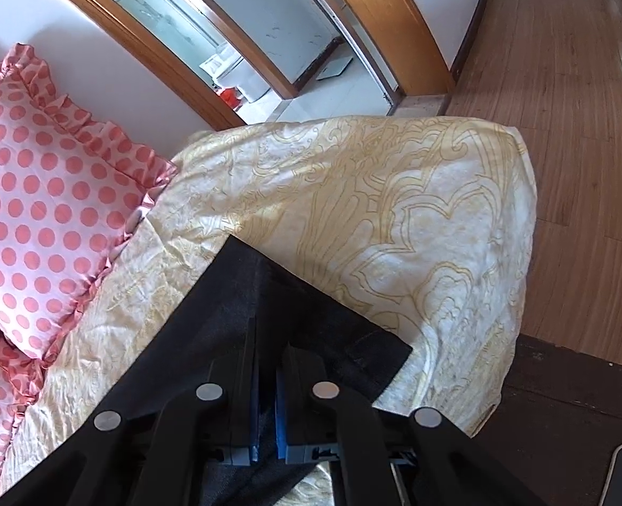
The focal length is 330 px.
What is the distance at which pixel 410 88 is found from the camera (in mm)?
1386

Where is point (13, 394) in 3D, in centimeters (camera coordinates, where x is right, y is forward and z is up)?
(-51.7, 36.4, -26.5)

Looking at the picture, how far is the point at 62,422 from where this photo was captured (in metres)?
0.270

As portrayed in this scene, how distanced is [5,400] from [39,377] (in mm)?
124

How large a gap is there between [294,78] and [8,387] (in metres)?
2.418

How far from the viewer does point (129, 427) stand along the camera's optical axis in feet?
0.203

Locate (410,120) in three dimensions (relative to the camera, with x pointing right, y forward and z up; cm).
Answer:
(7.0, 20.4, 8.9)

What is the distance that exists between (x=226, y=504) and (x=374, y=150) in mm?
228

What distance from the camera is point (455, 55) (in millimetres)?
1251

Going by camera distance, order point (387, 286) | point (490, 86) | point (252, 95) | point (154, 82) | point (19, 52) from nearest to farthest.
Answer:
point (387, 286), point (19, 52), point (154, 82), point (490, 86), point (252, 95)

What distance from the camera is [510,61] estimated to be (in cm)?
113.3

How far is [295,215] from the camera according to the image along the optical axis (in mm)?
223

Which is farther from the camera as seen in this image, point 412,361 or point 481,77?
point 481,77

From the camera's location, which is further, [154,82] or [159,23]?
[159,23]

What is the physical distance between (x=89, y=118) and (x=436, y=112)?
4.275 feet

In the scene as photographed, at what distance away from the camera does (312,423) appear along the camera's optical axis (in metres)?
0.072

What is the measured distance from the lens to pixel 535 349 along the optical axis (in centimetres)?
30.0

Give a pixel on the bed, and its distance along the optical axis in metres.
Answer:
[401, 195], 0.180 metres
